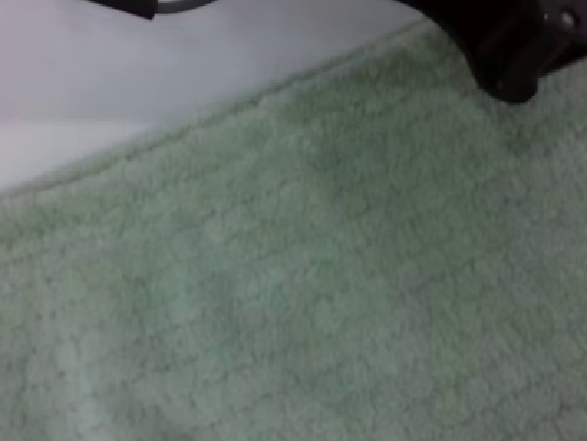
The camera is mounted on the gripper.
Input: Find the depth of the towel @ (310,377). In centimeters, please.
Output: 22.6 centimeters or so.
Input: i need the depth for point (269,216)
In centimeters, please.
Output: 24.6 centimeters.
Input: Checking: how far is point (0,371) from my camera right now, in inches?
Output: Roughly 9.0 inches.
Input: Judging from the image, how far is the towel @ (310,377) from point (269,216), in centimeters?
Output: It comes to 4.8 centimeters.
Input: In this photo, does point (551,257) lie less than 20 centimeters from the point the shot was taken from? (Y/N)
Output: N.
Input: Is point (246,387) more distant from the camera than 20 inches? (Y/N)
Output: N.
